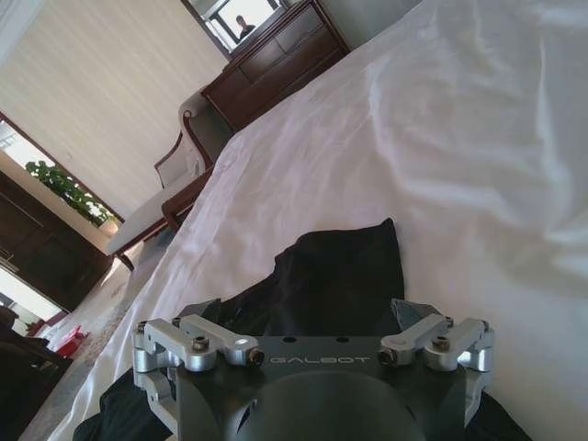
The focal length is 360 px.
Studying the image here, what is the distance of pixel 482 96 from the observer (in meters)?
0.477

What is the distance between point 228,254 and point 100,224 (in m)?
5.101

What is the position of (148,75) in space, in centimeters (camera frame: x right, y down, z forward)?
(-133.8, -139.5, 337.4)

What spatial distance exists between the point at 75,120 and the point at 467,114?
4171 mm

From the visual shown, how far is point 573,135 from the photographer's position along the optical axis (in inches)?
13.05

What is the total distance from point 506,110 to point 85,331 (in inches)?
147.85

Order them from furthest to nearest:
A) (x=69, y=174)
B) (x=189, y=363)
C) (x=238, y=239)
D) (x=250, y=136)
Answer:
(x=69, y=174) > (x=250, y=136) > (x=238, y=239) > (x=189, y=363)

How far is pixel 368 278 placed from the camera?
0.372 metres

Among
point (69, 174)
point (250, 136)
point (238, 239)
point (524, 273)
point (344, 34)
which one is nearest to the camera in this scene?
point (524, 273)

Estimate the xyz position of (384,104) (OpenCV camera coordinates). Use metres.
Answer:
(0.174, -0.220, 0.661)

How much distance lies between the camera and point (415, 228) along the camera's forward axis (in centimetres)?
39.2

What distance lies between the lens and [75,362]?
284.8cm

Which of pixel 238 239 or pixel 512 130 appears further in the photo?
pixel 238 239

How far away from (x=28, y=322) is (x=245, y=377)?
17.794 feet

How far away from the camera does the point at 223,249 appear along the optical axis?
664mm

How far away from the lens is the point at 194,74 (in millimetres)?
3326

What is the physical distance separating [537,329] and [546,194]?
0.444 feet

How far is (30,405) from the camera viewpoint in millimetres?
2623

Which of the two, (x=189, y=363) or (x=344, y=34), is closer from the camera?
(x=189, y=363)

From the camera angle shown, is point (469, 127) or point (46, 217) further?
point (46, 217)

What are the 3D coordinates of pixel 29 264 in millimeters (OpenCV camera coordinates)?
(-2999, 471, 4106)

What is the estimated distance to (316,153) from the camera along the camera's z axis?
2.377ft

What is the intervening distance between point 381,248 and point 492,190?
12.4cm
